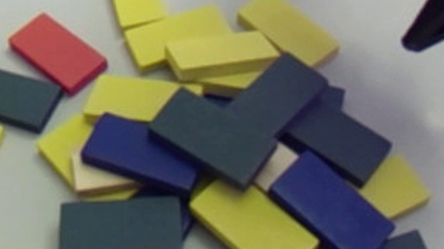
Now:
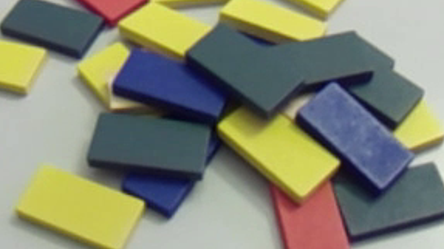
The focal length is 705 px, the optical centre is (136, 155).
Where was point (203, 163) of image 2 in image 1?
[177, 242]
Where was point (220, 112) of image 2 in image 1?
[192, 185]
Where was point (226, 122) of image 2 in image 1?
[198, 199]
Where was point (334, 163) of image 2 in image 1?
[312, 241]
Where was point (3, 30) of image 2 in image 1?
out of view
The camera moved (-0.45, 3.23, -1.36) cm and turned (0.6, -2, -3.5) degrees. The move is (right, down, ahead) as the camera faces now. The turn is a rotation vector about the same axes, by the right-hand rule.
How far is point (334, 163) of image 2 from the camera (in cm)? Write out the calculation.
In image 1: (312, 241)
Lens distortion: too large to triangulate
Estimated depth ≈ 24.1 cm
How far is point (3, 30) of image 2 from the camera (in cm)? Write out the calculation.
In image 1: out of view, so can't triangulate
Estimated depth ≈ 30.0 cm
